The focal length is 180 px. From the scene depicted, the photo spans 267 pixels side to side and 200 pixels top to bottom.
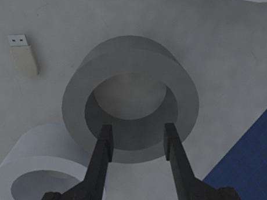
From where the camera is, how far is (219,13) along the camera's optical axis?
157mm

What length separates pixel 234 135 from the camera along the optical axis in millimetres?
229

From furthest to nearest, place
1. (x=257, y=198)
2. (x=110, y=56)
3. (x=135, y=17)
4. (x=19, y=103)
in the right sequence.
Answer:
1. (x=257, y=198)
2. (x=19, y=103)
3. (x=135, y=17)
4. (x=110, y=56)

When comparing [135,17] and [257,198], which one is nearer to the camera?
[135,17]

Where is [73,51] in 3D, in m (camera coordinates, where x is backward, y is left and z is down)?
(-0.168, 0.054, -0.045)

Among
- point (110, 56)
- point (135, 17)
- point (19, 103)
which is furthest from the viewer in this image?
point (19, 103)

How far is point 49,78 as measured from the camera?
180 mm

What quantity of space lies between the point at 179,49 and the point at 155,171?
0.561 ft

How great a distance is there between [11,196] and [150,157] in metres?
0.148

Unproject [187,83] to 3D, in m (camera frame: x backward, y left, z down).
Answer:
(-0.136, -0.041, -0.013)

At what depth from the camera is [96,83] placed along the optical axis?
0.133m

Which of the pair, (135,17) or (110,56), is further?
(135,17)

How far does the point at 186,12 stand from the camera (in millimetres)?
156

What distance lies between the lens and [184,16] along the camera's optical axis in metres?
0.157

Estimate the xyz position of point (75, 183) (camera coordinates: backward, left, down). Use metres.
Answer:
(-0.246, 0.077, 0.110)

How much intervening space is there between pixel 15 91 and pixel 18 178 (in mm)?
94

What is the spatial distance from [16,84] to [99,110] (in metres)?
0.085

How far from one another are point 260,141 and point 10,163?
660mm

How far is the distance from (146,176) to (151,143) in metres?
0.115

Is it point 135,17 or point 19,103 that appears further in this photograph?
point 19,103

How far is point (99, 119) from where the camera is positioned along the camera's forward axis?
18.1 centimetres

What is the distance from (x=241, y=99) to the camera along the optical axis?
202 mm

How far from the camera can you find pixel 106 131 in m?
0.130
